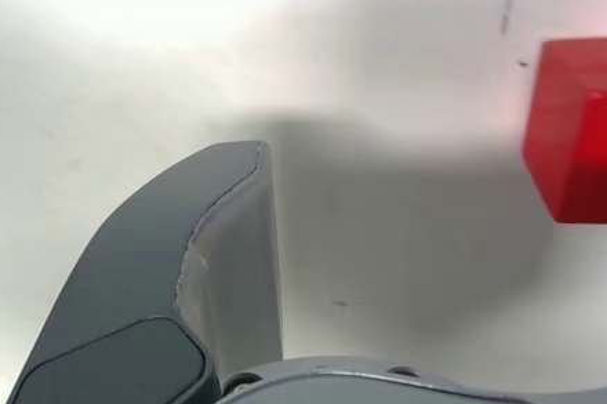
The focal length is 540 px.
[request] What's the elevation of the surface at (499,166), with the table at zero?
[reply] 0.0 cm.
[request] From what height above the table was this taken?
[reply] 17.1 cm.
